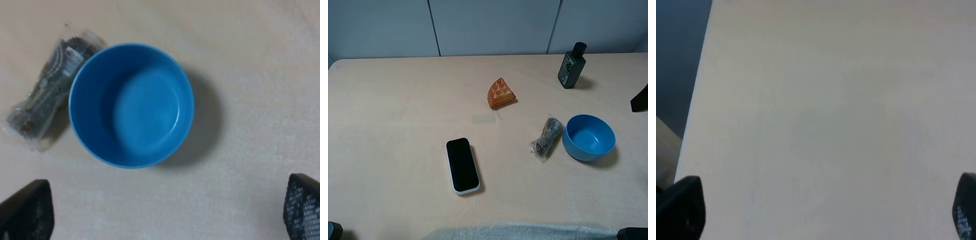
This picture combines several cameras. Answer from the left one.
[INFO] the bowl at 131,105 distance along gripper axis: 0.212 meters
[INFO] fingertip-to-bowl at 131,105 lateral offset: Left: 0.029 meters
